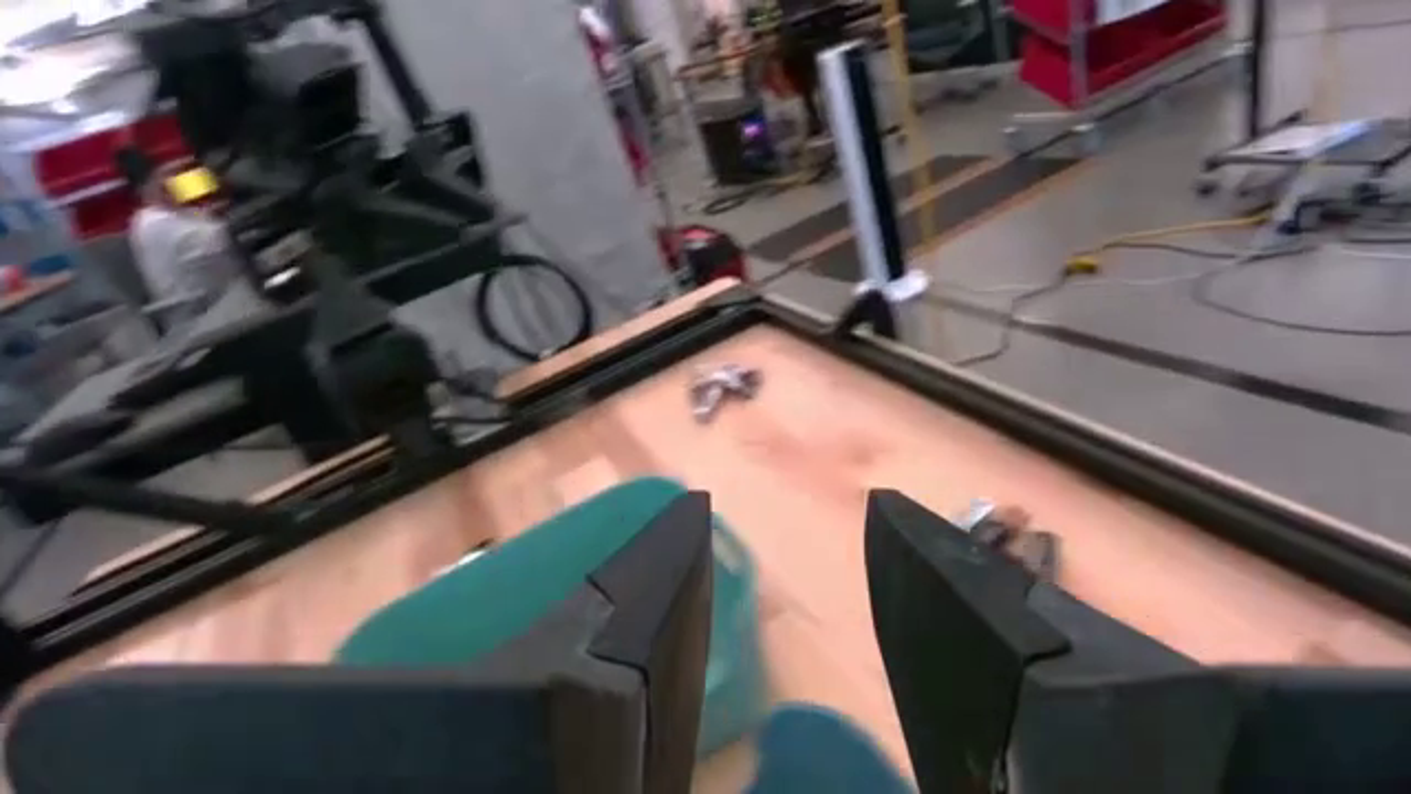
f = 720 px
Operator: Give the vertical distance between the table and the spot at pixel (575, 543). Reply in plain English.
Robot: It's 6.2 cm up.
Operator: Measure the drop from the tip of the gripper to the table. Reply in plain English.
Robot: The drop is 23.1 cm.
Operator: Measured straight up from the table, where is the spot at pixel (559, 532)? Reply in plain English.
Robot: It's 7.2 cm up.
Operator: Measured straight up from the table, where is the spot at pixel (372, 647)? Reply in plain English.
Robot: It's 7.2 cm up.
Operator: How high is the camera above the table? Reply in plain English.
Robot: The camera is at 30.0 cm.
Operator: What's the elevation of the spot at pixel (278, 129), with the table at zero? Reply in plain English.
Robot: It's 31.5 cm up.
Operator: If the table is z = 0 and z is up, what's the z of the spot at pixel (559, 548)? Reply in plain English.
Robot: It's 6.3 cm up.
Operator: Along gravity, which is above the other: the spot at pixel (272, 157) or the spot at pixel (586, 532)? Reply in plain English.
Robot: It's the spot at pixel (272, 157).
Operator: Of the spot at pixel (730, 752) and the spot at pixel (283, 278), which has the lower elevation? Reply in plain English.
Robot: The spot at pixel (730, 752) is lower.
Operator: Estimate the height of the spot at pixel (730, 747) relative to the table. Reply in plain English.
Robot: It's 0.0 cm up.
